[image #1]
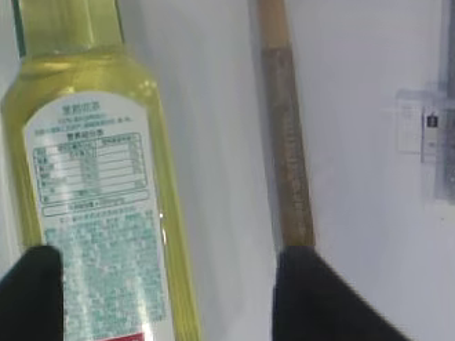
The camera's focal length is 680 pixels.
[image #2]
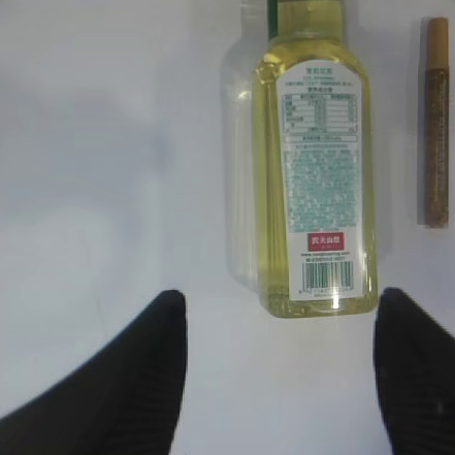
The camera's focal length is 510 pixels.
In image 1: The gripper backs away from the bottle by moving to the right.
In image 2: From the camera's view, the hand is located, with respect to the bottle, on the left.
